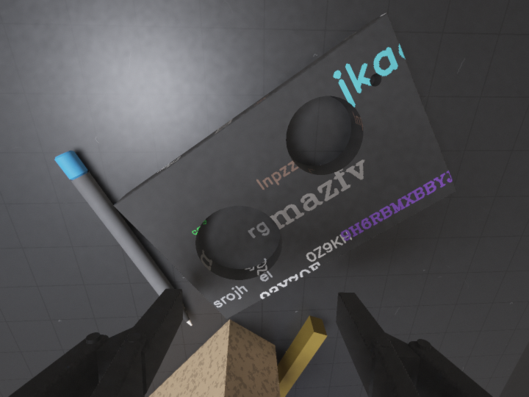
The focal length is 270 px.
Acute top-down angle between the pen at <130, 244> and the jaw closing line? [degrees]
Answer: 65°
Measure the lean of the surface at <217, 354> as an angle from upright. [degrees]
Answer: 0°
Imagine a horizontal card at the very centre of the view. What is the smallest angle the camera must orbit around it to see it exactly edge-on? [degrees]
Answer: 67°
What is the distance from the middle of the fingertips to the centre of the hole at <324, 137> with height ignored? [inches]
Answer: 4 inches
